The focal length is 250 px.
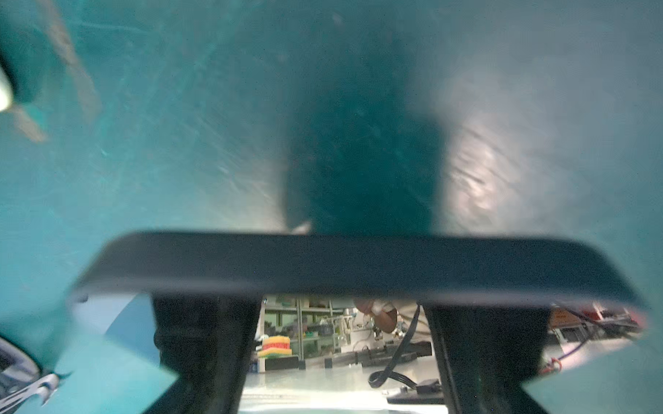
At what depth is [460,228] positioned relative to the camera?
9.3cm

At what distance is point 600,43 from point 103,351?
314mm

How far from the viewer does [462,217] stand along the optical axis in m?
0.09

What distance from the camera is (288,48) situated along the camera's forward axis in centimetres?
7.4

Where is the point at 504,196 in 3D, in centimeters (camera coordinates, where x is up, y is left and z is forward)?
(0.4, -6.0, 8.4)

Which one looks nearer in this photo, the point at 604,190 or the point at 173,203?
the point at 604,190

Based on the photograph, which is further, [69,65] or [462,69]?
[69,65]

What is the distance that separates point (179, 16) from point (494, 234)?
0.13 meters

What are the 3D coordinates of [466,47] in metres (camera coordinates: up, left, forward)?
(0.042, -0.038, 0.066)

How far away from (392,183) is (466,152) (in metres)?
0.03

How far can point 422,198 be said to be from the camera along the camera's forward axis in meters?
0.09

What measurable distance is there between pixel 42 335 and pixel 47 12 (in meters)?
0.24

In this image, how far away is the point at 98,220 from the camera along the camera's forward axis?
0.416 ft

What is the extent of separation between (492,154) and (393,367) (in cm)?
7.8

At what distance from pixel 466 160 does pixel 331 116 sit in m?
0.05

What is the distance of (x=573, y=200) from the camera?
0.265ft

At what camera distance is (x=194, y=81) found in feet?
0.28

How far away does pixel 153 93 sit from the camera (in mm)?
89

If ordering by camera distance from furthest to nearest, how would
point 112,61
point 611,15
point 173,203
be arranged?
point 173,203 > point 112,61 > point 611,15

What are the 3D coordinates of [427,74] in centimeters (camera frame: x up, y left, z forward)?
(3.7, -2.9, 7.1)

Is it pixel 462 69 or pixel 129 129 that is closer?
pixel 462 69

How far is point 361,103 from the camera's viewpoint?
0.08 metres

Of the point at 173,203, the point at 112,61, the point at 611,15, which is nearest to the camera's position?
the point at 611,15
